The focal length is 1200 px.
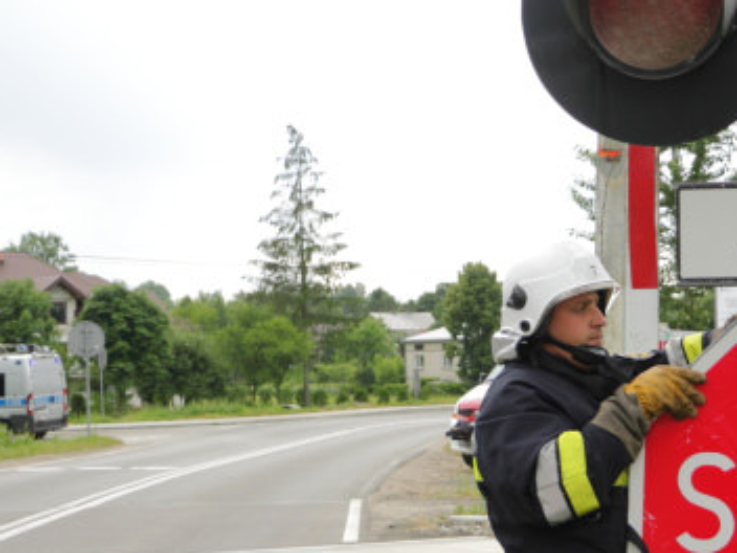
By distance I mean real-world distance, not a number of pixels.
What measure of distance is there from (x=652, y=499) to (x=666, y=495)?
0.03 meters

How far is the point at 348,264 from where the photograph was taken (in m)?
70.1

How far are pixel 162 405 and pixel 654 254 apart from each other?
53644mm

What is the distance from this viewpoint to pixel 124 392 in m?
55.3

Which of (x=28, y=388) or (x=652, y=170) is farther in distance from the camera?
(x=28, y=388)

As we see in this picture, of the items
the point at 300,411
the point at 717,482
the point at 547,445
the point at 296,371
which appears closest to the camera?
the point at 717,482

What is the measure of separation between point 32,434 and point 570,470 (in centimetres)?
3195

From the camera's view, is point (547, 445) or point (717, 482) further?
point (547, 445)

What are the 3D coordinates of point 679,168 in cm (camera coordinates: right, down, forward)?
(350, -121, 1355)

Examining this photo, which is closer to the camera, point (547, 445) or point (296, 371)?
point (547, 445)

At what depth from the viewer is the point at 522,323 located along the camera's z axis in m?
2.96

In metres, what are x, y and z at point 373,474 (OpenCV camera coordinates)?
(0.09, 3.32, 20.02)

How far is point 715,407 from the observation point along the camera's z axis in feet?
6.99

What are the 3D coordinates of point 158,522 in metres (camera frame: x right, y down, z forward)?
(-2.34, 2.74, 13.36)

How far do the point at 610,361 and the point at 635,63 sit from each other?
31.7 inches

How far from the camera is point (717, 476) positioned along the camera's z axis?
2.11 meters

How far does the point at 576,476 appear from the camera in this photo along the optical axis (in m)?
2.41

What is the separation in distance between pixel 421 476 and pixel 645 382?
1782cm

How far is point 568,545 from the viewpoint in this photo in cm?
259

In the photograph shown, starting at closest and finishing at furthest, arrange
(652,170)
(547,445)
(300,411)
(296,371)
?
(547,445) → (652,170) → (300,411) → (296,371)

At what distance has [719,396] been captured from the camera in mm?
2127

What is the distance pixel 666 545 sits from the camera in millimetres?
2106

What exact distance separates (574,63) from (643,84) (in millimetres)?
148
